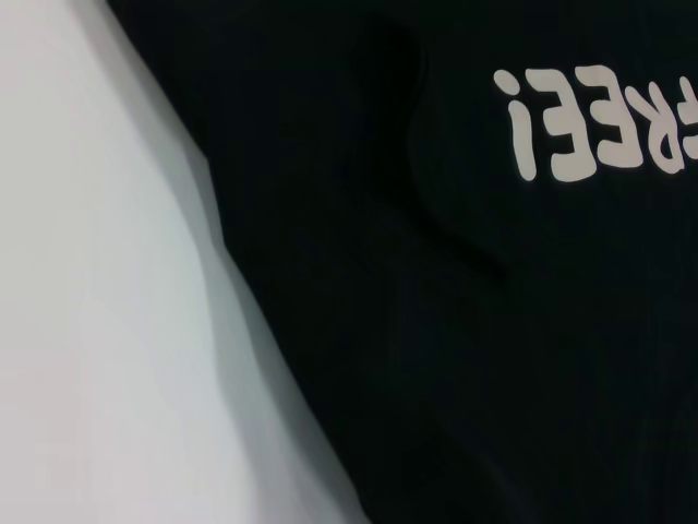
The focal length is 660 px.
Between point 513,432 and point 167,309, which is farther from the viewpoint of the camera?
point 513,432

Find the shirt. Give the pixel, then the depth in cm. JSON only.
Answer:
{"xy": [458, 329], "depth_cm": 23.1}

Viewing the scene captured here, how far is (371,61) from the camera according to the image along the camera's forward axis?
248 millimetres

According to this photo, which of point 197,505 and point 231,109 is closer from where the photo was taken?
point 197,505

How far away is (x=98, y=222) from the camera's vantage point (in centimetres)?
18.8

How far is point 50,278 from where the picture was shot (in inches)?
6.96

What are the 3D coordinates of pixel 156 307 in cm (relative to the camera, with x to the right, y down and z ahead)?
(-5.2, 1.2, 18.8)

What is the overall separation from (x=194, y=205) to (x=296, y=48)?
7.0cm

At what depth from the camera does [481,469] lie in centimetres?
20.9

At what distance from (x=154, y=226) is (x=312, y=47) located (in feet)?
0.29

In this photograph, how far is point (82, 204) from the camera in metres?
0.19

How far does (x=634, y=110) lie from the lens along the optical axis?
0.33 meters

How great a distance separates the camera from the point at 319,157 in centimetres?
22.0

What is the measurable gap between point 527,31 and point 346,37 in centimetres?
10.8

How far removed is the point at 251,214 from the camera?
204 mm

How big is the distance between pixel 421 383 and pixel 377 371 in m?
0.02

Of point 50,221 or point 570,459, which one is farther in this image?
point 570,459

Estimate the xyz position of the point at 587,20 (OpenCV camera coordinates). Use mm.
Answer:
(124, -124, 338)
